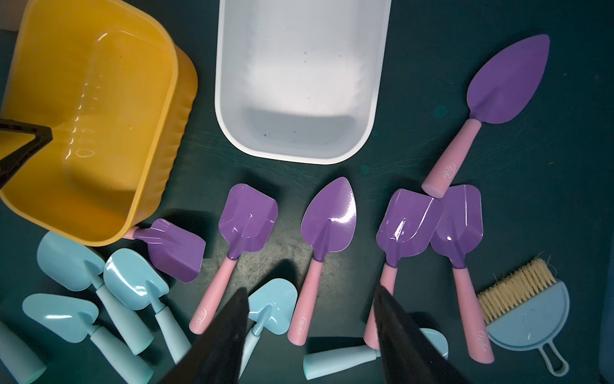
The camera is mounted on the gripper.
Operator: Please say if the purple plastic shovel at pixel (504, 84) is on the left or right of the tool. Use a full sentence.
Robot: To reach the purple plastic shovel at pixel (504, 84), the hand has to go right.
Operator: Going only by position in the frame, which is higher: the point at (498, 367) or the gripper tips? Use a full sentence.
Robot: The gripper tips are higher in the frame.
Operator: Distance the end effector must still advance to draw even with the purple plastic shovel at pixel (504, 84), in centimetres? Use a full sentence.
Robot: The along-axis distance from the fingertips to the purple plastic shovel at pixel (504, 84) works out to 22.7 centimetres.
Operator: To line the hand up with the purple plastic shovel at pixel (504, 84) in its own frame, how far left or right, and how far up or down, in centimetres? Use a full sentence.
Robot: The alignment correction needed for the purple plastic shovel at pixel (504, 84) in gripper coordinates is 24.1 centimetres right and 6.9 centimetres up.
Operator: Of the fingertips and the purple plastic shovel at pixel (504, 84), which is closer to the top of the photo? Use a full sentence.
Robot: The purple plastic shovel at pixel (504, 84) is closer to the top edge than the fingertips.
